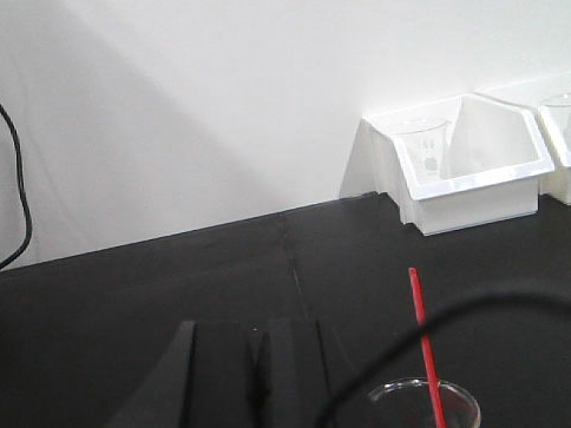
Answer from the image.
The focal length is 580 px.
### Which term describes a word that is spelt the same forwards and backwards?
A palindrome

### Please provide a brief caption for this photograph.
Drinking vessels and bins on a dark tabletop

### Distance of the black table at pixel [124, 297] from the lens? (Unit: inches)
Approx. 26.5 inches.

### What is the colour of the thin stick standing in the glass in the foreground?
The thin stick is red.

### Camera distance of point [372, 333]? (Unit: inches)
Approx. 19.7 inches.

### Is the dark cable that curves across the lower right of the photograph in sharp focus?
No, it is blurred.

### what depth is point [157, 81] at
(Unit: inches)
Approx. 31.5 inches.

